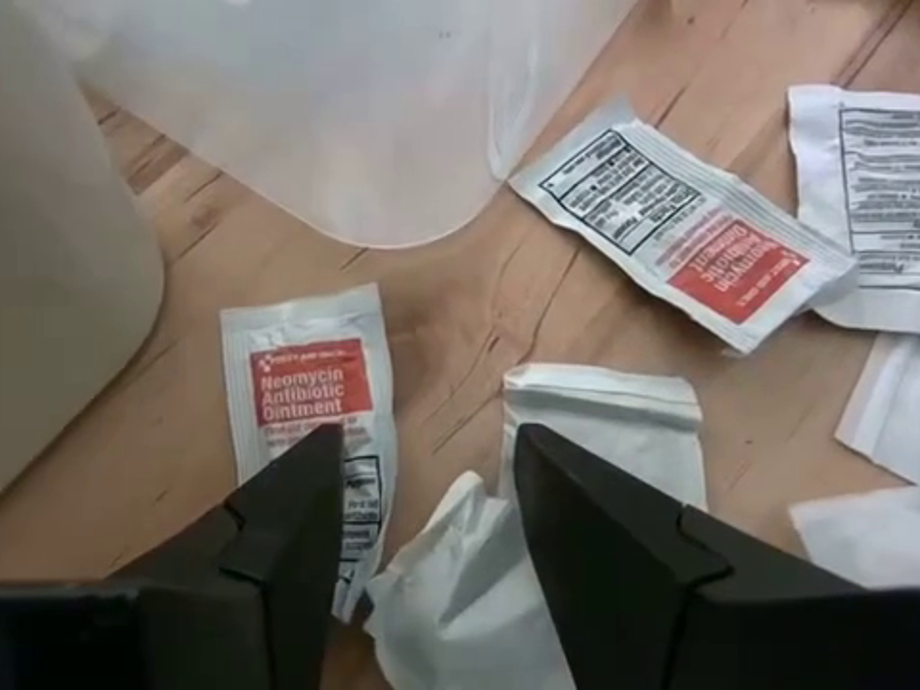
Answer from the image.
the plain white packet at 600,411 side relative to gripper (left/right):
right
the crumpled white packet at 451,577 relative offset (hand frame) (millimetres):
right by 2; down by 13; back by 15
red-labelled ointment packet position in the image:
309,391
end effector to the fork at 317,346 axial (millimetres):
no fork in view
